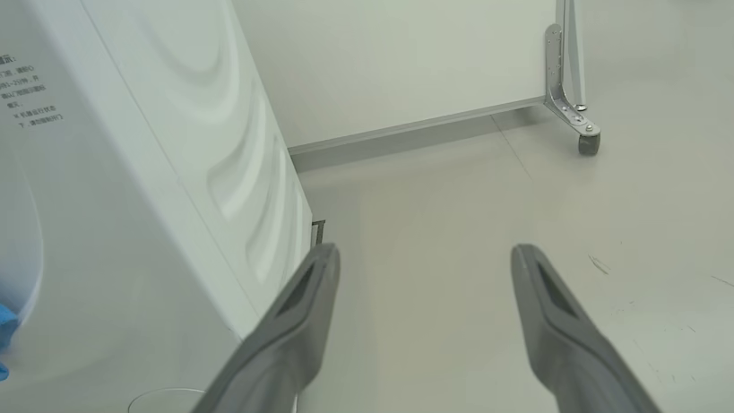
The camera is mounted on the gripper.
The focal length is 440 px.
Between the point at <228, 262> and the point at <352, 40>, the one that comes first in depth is the point at <228, 262>.
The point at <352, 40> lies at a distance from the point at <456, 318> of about 51.6cm.
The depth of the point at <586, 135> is 76.7cm.
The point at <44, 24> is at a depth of 24.5cm.
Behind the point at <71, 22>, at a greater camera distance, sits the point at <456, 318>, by 27.1cm.
